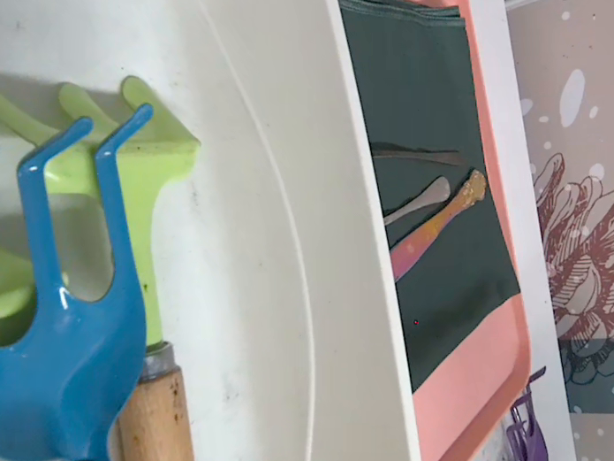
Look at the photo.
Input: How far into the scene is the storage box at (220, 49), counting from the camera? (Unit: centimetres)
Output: 27.4 cm.
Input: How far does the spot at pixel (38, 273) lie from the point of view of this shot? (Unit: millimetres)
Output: 190 mm.
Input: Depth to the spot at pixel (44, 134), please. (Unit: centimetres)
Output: 20.8 cm.
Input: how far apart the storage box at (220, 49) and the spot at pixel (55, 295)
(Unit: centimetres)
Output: 12.8 cm.
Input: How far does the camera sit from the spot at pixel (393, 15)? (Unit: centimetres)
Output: 42.3 cm.
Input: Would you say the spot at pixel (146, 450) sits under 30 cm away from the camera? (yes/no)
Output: Yes.
